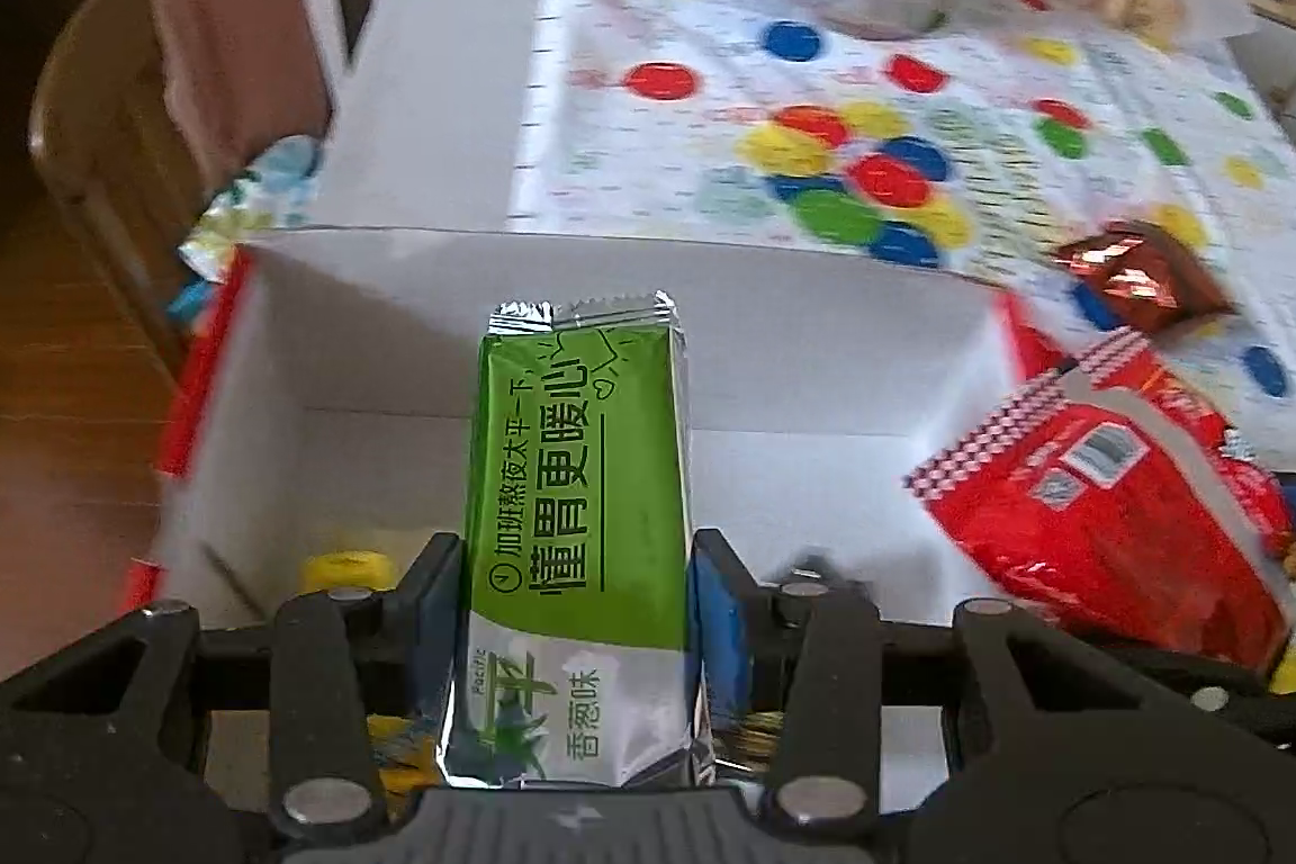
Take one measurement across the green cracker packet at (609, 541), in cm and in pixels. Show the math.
True size: about 3.8 cm
Endpoints: (465, 541), (690, 541)
Size in the image = 690 - 465 = 225 px
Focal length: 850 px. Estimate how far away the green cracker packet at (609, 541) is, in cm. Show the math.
Depth = focal length * true size / size in the image = 850 * 3.8 / 225 = 14.4 cm
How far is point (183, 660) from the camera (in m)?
0.080
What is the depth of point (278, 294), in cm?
29.4
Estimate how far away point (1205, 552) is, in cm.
15.4
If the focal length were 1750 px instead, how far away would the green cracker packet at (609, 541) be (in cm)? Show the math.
Depth = focal length * true size / size in the image = 1750 * 3.8 / 225 = 29.6 cm
